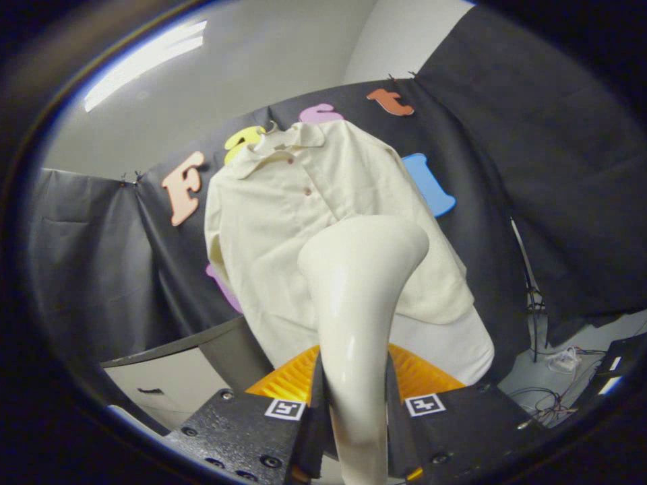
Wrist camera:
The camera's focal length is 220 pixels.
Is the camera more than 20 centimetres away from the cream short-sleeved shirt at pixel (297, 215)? Yes.
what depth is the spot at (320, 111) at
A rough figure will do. Estimated at 88 centimetres.
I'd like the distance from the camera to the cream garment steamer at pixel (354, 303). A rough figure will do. 11 centimetres.
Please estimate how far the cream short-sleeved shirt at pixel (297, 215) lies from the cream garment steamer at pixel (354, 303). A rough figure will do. They're about 31 centimetres apart.
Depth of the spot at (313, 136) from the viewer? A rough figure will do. Looks like 46 centimetres.
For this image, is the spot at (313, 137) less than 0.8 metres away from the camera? Yes.
